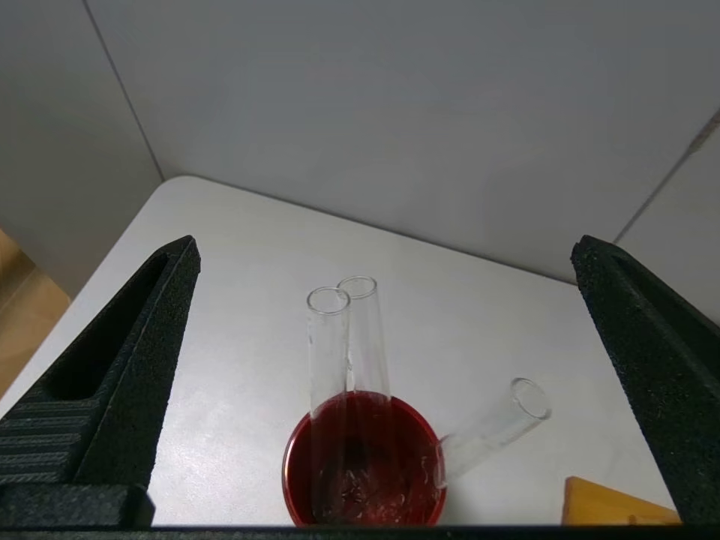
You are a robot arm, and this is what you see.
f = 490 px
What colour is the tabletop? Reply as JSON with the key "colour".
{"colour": "white"}
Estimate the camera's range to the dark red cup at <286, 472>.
240 millimetres
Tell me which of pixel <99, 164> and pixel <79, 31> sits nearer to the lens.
pixel <79, 31>
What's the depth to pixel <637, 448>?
343 millimetres
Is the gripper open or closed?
The gripper is open.
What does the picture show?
A black gripper is over a white table with a red cup, clear glass tubes and part of a yellow-orange object, next to a grey wall.
